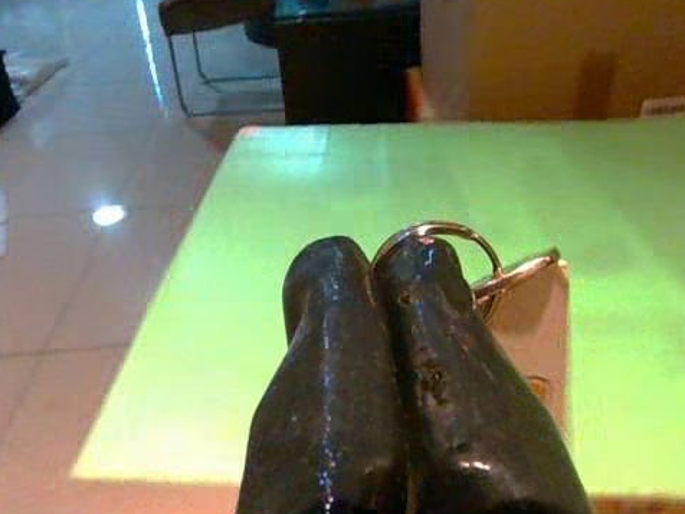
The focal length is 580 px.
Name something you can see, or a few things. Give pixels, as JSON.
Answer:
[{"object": "metal key ring", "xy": [448, 228]}]

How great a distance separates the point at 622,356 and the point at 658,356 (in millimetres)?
21

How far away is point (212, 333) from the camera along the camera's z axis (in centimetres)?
38.1

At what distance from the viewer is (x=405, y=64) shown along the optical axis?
1012 millimetres

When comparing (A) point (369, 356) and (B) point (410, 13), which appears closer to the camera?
(A) point (369, 356)

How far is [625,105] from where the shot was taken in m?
0.69

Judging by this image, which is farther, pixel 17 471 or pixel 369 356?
pixel 17 471

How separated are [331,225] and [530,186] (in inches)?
7.15

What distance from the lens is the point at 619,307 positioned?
385mm

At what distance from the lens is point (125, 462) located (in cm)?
30.4

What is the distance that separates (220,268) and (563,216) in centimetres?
27.6

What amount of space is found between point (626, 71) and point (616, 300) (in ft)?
1.31

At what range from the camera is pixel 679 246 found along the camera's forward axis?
43.5 centimetres

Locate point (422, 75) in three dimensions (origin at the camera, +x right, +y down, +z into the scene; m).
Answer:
(0.132, -0.296, 0.939)

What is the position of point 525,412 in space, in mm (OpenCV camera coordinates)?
(19, 16, 62)

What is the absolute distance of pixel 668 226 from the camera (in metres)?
0.46

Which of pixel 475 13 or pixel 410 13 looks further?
pixel 410 13

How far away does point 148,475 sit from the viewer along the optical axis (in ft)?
0.98
